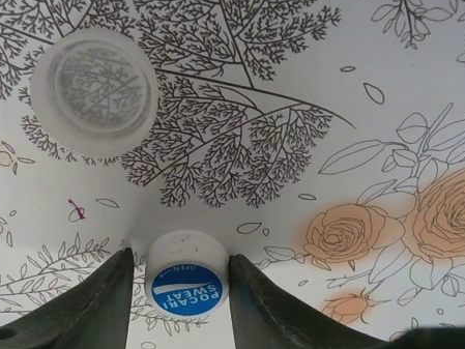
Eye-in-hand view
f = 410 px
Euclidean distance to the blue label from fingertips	0.5 inches.
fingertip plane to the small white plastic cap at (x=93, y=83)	0.8 inches.
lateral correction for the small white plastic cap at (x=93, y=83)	Left.
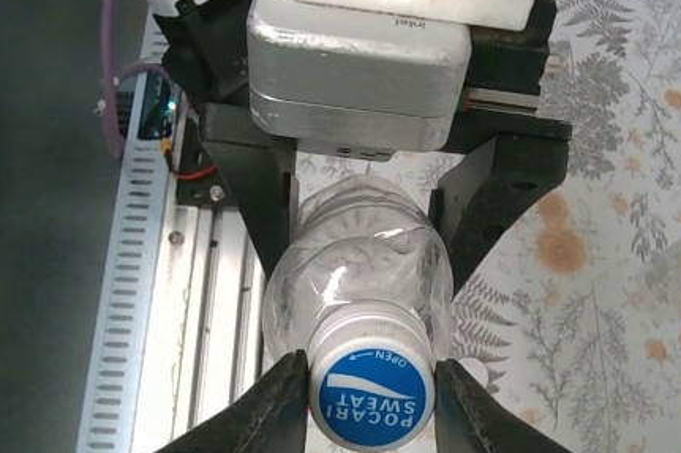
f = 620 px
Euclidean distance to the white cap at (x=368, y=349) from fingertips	0.5 inches.
